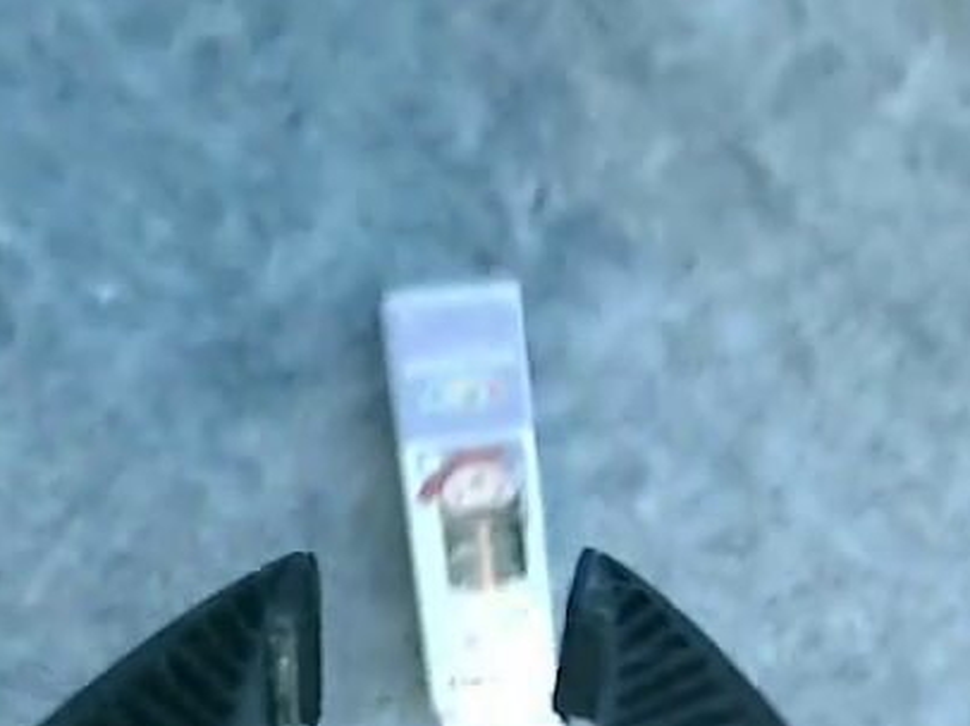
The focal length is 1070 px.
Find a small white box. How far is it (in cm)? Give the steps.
Pixel: (457, 354)
Edges: (409, 531), (542, 517)
Span in pixels = √((542 - 409)² + (531 - 517)²) = 134 px
True span ≈ 2.0 cm
Depth = focal length · true span / span in pixels = 1070 · 2.0 / 134 = 16.0 cm
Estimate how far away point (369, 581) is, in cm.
16.8
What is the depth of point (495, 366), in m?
0.153
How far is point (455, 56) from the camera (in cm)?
15.2
